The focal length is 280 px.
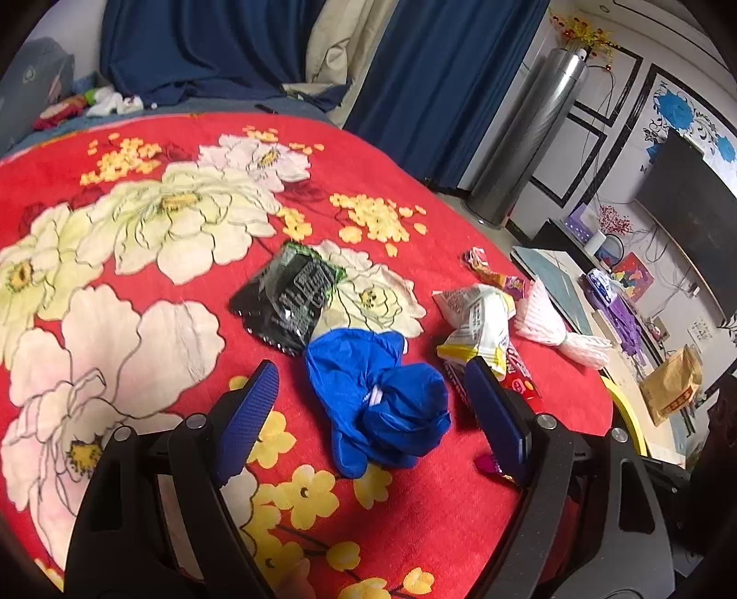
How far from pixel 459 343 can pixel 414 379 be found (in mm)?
49

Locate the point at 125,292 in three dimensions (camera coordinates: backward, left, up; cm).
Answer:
(-11.6, 13.6, 0.0)

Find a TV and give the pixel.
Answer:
[691, 221]

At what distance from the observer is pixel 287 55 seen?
102.3 centimetres

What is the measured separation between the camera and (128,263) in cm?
12.7

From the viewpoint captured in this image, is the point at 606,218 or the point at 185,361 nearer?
the point at 185,361

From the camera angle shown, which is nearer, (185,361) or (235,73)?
(185,361)

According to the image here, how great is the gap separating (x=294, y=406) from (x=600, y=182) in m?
2.568

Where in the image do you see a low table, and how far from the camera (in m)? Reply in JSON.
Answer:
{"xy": [567, 295], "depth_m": 0.801}

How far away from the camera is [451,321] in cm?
21.1

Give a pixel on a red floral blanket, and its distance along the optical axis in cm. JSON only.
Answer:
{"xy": [138, 194], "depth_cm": 17.2}

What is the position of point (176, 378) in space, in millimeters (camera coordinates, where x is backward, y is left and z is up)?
(-104, 88, -39)

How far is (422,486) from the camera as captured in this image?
115 millimetres

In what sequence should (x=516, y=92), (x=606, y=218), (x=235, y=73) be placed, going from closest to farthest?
(x=235, y=73) < (x=606, y=218) < (x=516, y=92)

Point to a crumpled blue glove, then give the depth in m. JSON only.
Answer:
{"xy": [378, 396], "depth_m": 0.125}

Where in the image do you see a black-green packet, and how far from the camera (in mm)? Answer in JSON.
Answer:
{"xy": [288, 297], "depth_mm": 148}

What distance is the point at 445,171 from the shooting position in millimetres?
2040

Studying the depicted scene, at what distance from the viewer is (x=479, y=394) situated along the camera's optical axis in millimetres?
97

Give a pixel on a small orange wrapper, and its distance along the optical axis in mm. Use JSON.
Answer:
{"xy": [488, 270], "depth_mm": 296}

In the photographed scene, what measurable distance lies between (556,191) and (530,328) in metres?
2.412

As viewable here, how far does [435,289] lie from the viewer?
24.3 cm

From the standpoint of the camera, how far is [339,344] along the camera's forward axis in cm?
13.6

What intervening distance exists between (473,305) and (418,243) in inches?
4.90
